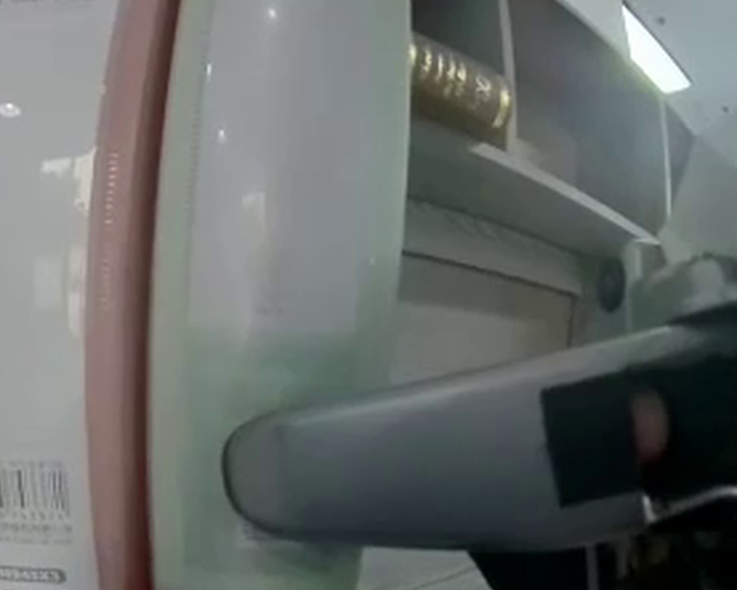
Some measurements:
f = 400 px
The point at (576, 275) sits 56.3 cm from the camera.
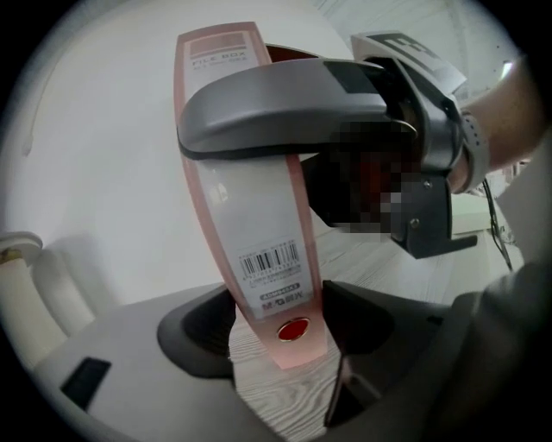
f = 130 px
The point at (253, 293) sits 7.9 cm from the camera.
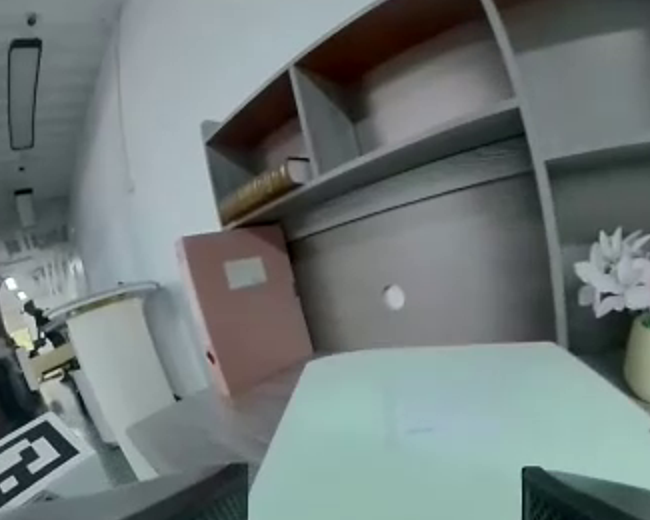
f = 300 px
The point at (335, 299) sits 67.4 cm from the camera.
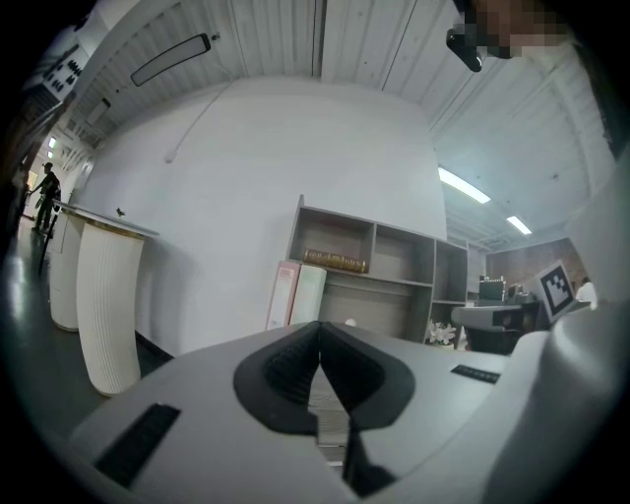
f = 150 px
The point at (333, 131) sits 80.1 cm from the camera.
